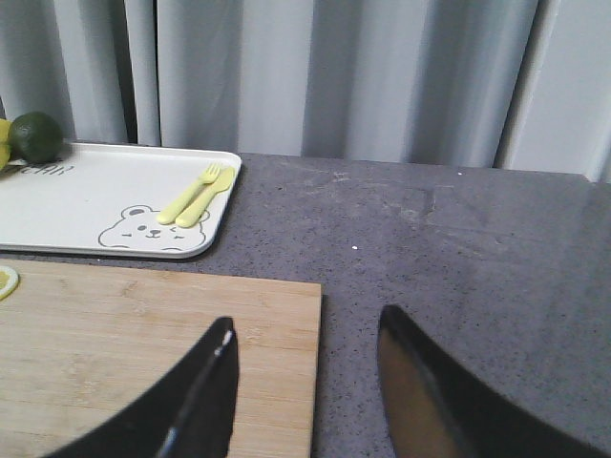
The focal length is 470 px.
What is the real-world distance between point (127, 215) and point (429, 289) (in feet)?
1.151

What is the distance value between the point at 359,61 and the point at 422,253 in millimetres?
316

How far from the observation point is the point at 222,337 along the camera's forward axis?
99 mm

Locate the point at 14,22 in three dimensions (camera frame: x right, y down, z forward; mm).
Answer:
(-416, -283, 685)

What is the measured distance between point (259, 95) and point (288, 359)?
18.77 inches

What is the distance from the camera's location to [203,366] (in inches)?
3.43

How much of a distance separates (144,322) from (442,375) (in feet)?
1.137

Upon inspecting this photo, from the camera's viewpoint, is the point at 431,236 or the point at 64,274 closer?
the point at 64,274

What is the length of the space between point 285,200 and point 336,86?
0.211 m

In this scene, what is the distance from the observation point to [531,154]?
708 millimetres

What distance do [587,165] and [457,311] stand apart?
16.58 inches

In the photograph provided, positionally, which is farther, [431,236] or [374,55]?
[374,55]

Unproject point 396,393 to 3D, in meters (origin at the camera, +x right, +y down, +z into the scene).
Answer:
(0.019, 0.036, 0.097)

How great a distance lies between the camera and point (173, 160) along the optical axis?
69.1 centimetres

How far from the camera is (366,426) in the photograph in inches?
12.98

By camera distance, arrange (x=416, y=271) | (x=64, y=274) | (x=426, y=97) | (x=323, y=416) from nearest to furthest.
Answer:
(x=323, y=416) → (x=64, y=274) → (x=416, y=271) → (x=426, y=97)

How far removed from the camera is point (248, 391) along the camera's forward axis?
0.332 m

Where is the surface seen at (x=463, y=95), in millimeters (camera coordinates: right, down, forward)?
(240, -182, 705)

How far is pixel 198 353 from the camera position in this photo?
9.3 centimetres

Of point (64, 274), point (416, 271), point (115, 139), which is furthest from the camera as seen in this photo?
point (115, 139)

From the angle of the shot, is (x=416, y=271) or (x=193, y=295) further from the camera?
(x=416, y=271)

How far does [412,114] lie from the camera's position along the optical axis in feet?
2.339

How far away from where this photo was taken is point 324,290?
0.457 metres
